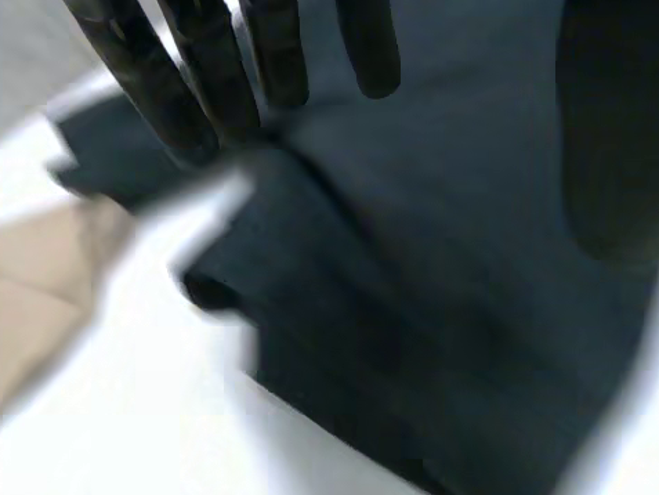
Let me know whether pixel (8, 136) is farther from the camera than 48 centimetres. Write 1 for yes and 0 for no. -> 1
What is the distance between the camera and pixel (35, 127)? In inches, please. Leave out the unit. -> 25.4
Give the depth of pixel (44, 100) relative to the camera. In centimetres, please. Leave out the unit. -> 66.6
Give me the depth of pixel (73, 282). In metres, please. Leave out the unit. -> 0.416
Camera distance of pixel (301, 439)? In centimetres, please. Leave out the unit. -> 30.5
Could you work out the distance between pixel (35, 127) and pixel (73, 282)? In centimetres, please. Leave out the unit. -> 32.3
